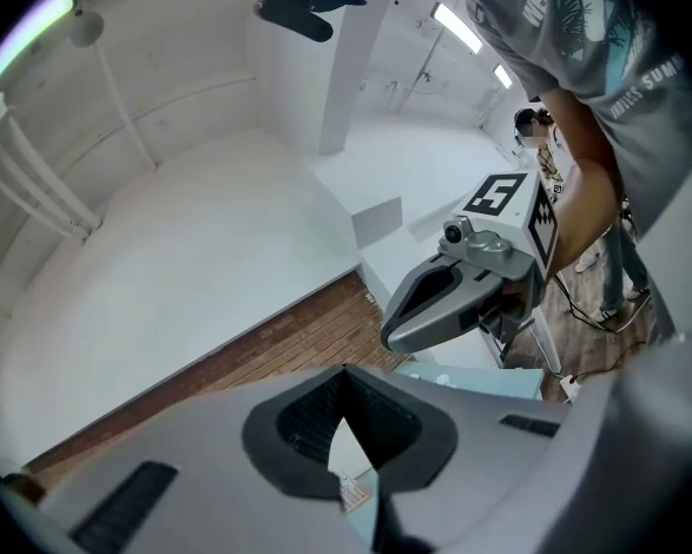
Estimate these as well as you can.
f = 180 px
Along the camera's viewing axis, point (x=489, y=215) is 13 cm out.
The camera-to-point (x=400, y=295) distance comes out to 17 cm.
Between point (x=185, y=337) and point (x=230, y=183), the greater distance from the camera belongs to point (x=230, y=183).
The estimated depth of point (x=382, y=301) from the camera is 111 cm.
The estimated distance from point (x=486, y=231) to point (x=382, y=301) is 100 cm.
